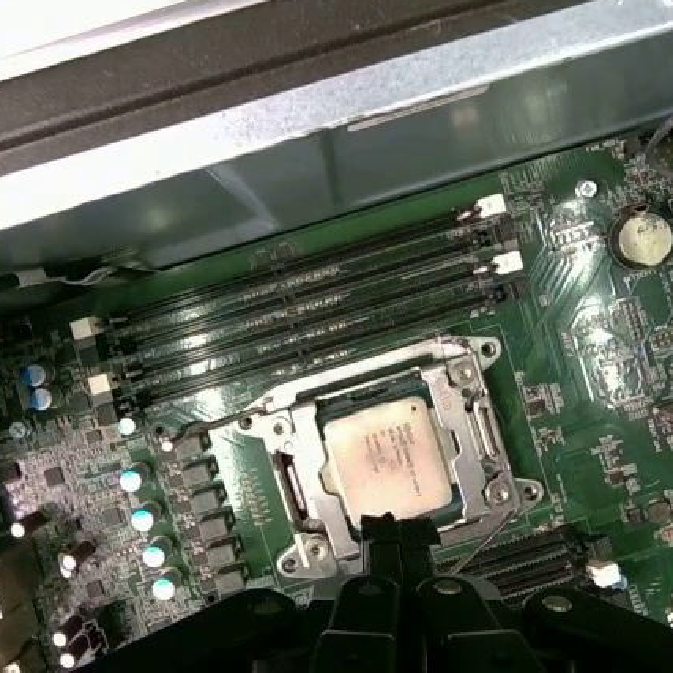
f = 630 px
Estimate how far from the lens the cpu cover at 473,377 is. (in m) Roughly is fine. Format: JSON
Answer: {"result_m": 0.23}
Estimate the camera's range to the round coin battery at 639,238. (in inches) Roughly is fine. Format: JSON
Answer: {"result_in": 9}
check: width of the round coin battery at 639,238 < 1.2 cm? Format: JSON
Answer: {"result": false}
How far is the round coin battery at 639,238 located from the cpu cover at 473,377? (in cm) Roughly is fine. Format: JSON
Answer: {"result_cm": 8}
